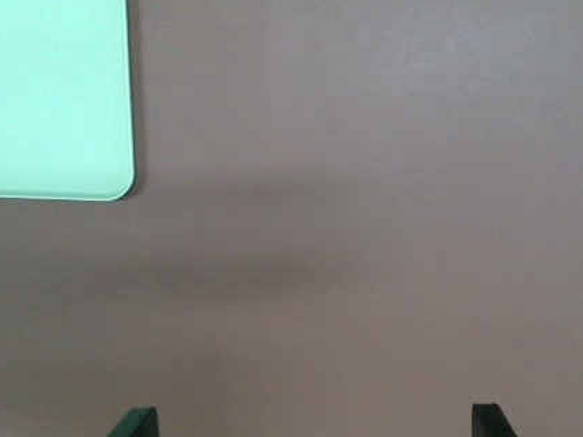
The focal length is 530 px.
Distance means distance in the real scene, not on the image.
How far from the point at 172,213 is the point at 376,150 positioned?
0.817 feet

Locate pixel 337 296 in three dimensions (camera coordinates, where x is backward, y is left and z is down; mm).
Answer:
(-638, -56, 93)

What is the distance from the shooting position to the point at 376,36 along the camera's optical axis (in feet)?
1.875

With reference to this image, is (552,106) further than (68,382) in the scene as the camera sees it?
No

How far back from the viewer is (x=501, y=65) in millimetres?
559

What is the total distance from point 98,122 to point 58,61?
0.258 feet

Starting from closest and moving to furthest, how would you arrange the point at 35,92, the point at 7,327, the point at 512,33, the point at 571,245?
1. the point at 512,33
2. the point at 571,245
3. the point at 35,92
4. the point at 7,327

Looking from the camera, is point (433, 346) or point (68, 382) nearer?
point (433, 346)

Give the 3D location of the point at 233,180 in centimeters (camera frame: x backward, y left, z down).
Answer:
(-62.6, 6.6, -4.4)

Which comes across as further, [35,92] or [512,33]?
[35,92]

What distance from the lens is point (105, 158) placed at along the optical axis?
638 mm

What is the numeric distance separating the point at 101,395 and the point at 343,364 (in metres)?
0.313

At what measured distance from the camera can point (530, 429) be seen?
642 millimetres

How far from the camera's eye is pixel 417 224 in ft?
1.995

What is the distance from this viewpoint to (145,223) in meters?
0.650

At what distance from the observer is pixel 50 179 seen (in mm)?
652

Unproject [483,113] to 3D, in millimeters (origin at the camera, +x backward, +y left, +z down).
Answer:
(-572, -213, -117)

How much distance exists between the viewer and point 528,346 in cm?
62.0

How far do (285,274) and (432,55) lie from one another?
0.989 ft

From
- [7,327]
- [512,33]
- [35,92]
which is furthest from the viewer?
[7,327]

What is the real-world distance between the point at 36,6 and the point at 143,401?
19.04 inches

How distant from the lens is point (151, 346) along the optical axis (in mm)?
683

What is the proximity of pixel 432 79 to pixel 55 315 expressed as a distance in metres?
0.535
